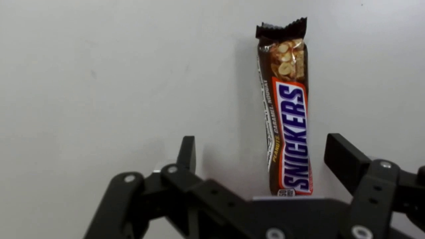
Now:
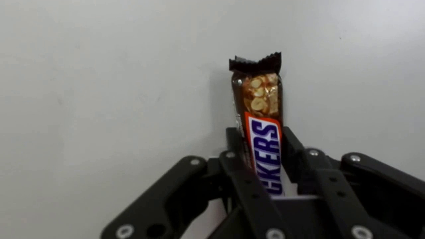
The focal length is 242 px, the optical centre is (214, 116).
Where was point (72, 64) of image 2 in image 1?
[103, 36]
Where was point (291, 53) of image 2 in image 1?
[313, 21]
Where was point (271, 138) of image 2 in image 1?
[297, 101]
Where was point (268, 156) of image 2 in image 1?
[295, 119]
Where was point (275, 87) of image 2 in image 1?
[302, 51]
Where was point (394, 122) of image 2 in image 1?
[413, 88]
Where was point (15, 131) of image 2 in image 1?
[51, 103]
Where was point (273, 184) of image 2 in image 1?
[299, 146]
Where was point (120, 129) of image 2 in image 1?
[150, 100]
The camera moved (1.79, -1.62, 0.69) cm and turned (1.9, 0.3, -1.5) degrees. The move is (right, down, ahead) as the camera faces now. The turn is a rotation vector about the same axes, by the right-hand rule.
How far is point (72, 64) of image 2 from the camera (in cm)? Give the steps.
Match in image 1: (103, 36)
Lens distortion: small
Without the rotation = (103, 36) rotated by (-1.9, -0.3, 1.5) degrees = (105, 42)
Disparity in x = 105 - 72 = 33 px
Pixels from centre = 105 - 214 = -109 px
Depth = (focal length * move right - pixels from centre * move ahead) / disparity = (242 * 1.79 - (-109) * 0.69) / 33 = (433.18 - (-75.21)) / 33 = 508.39 / 33 = 15.4 cm
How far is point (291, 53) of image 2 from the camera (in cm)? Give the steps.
Match in image 1: (313, 21)
Lens distortion: small
Without the rotation = (313, 21) rotated by (-1.9, -0.3, 1.5) degrees = (313, 33)
Disparity in x = 313 - 291 = 22 px
Pixels from centre = 313 - 214 = 99 px
Depth = (focal length * move right - pixels from centre * move ahead) / disparity = (242 * 1.79 - 99 * 0.69) / 22 = (433.18 - 68.31) / 22 = 364.87 / 22 = 16.6 cm
